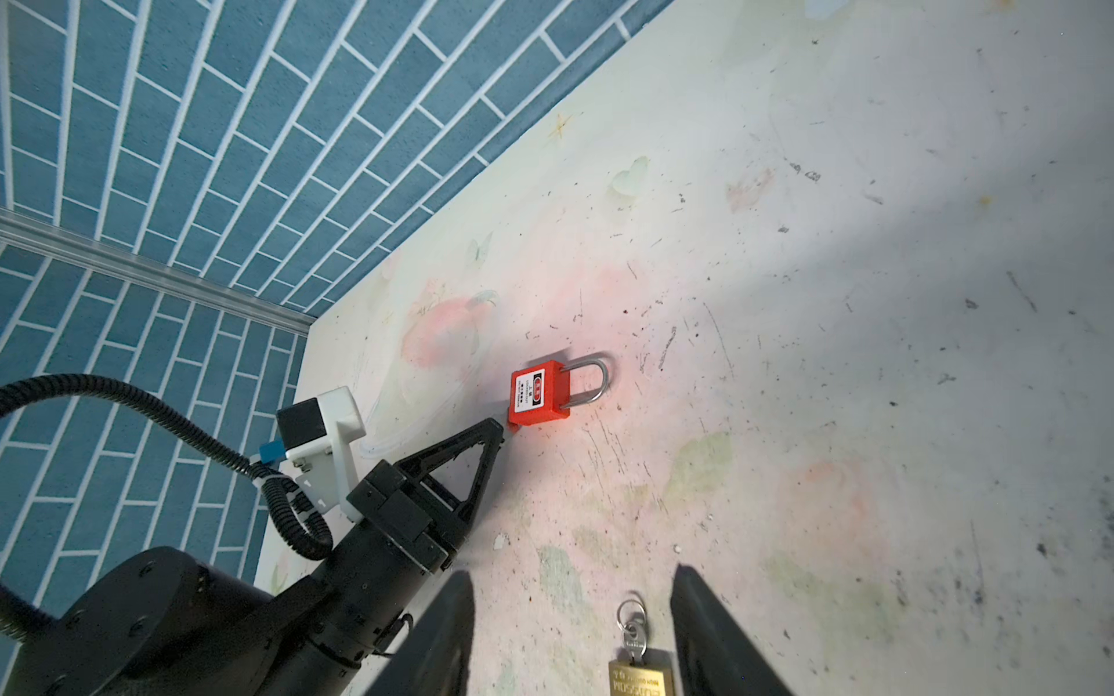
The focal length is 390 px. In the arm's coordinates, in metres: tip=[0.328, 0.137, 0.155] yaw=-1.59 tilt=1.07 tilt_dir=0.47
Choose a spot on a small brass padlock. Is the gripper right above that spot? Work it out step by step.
Small brass padlock: pixel (632, 670)
Where the gripper would land: (749, 570)
Offset right in the image: about -0.065 m
Offset up in the image: about -0.045 m
Image right, in the arm's axes = (cos(yaw), sin(yaw)) = (cos(-1.59), sin(-1.59)) = (-0.019, -1.000)
Image up, in the arm's axes = (-sin(yaw), cos(yaw)) = (1.000, -0.019)
Move = offset right * image right + offset up * image up = -0.065 * (-0.019, -1.000) + (-0.045) * (1.000, -0.019) = (-0.044, 0.066) m
Goal = tip + move = (0.328, 0.137) + (-0.044, 0.066) = (0.284, 0.203) m
Length of the move = sqrt((-0.044)^2 + 0.066^2) = 0.079 m
Lined up (within 0.02 m)? 0.079 >= 0.02, so no
